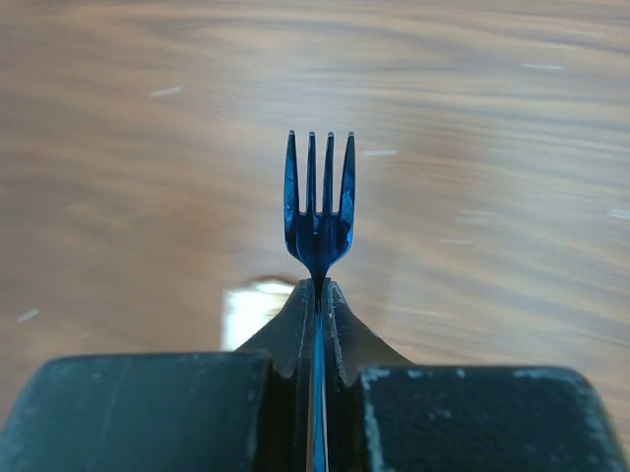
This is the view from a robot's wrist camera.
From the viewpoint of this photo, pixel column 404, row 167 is 0.283 m away.
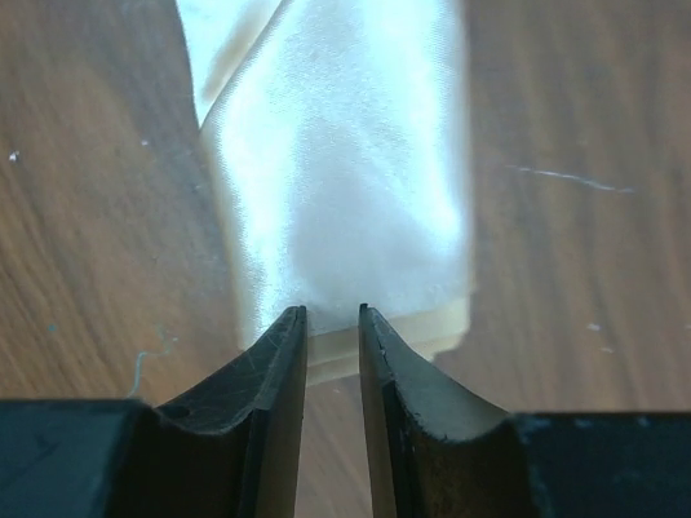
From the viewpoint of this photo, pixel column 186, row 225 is 0.180 m away.
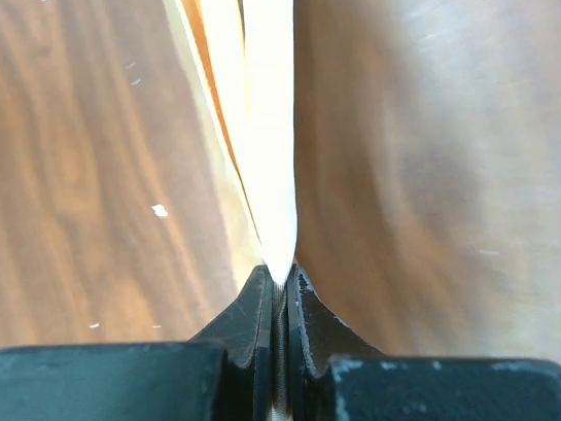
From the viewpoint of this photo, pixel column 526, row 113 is 0.162 m away.
